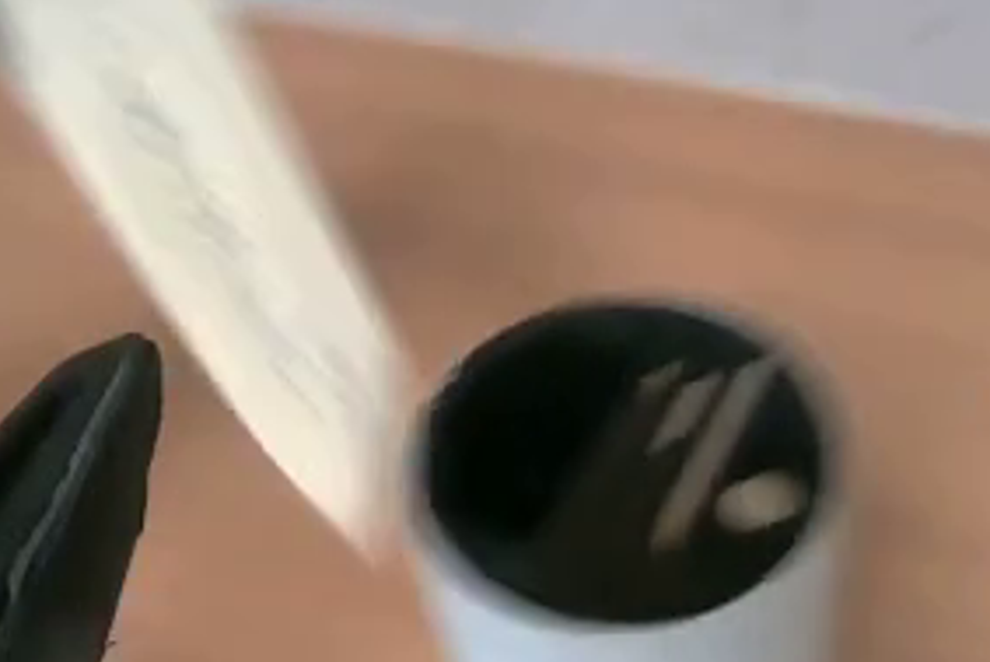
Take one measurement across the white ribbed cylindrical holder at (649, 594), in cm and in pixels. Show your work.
True size ≈ 12.8 cm
Opposite edges: (432, 606), (834, 585)
Size in the image = sqrt((834 - 432)^2 + (606 - 585)^2) = 403 px
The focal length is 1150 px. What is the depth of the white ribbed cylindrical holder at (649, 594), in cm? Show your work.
Distance = focal length * true size / size in the image = 1150 * 12.8 / 403 = 36.5 cm
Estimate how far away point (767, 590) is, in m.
0.348
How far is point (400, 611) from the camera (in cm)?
60.2
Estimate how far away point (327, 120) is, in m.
0.935
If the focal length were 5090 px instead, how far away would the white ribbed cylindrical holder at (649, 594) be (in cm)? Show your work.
Distance = focal length * true size / size in the image = 5090 * 12.8 / 403 = 161.7 cm
